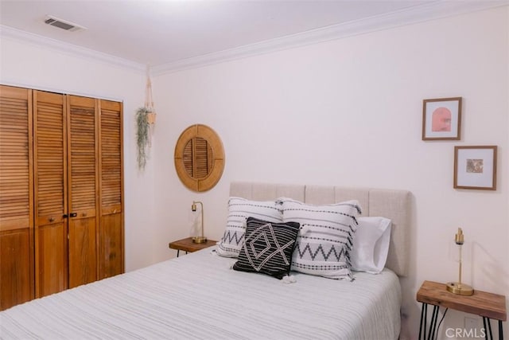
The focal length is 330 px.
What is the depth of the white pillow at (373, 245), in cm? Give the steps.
Opposite edges: (375, 216), (366, 272)
Physical span ≈ 39.7 cm
Span in the image = √((375 − 366)² + (272 − 216)²) = 57 px
Distance = focal length × physical span / span in the image = 330 × 39.7 / 57 = 229.8 cm
